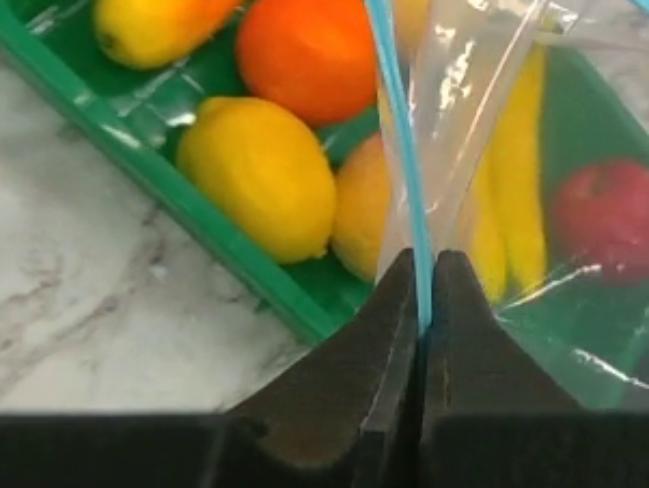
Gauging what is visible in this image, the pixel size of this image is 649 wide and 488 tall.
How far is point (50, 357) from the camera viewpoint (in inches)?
15.94

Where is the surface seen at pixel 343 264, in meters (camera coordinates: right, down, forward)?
(0.011, 0.010, 0.449)

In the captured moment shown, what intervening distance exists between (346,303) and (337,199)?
0.185 ft

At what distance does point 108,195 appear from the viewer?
425mm

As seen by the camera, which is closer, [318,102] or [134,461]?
[134,461]

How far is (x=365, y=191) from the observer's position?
41.8 centimetres

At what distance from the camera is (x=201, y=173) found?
1.305ft

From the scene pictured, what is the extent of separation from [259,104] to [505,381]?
33.6cm

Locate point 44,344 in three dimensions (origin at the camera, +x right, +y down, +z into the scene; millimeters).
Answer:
(-122, 43, 405)

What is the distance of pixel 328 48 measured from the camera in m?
0.405

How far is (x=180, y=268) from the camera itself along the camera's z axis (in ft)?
1.429

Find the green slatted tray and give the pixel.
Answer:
[18,18]

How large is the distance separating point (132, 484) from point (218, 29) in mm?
439

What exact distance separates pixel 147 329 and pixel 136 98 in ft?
0.368

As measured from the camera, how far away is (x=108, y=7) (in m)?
0.387

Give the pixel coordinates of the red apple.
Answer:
(613, 219)

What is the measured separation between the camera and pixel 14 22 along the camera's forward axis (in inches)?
13.94

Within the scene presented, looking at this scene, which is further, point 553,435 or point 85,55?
point 85,55

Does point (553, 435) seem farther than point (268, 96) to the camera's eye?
No
